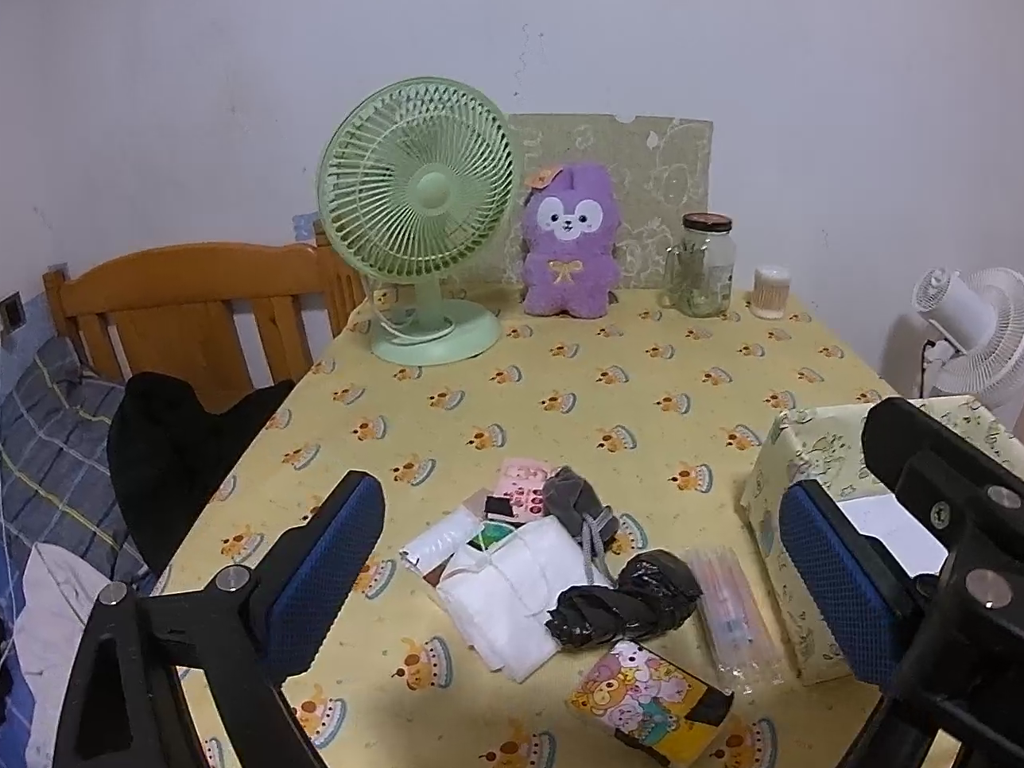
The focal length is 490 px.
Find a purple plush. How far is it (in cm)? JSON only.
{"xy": [571, 224], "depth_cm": 66.7}
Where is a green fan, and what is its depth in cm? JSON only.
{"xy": [416, 177], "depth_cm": 43.4}
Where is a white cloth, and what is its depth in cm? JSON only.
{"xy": [500, 594], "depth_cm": 23.9}
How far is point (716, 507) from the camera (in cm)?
35.8
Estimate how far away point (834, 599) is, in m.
0.08
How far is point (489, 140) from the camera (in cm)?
47.7
